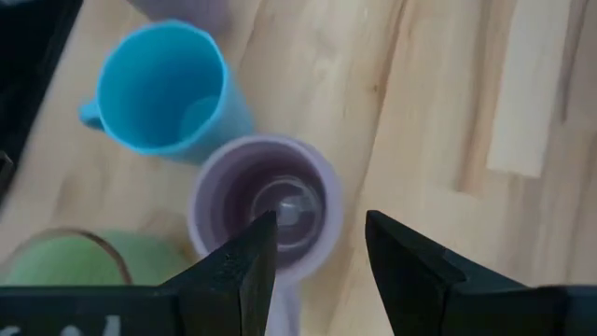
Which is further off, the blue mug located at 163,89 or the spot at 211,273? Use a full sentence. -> For the blue mug located at 163,89 versus the spot at 211,273, the deeper object is the blue mug located at 163,89.
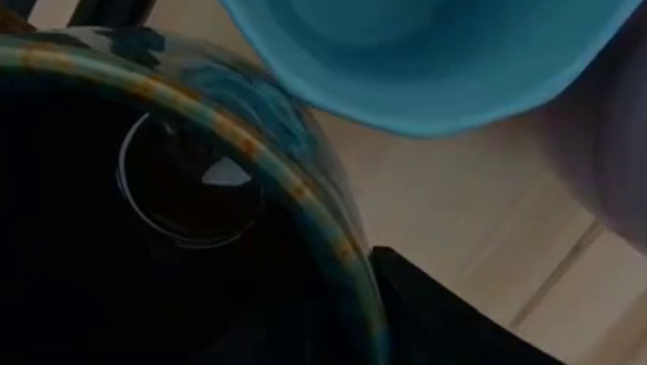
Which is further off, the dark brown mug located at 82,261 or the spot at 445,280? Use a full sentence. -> For the dark brown mug located at 82,261 versus the spot at 445,280, the deeper object is the spot at 445,280.
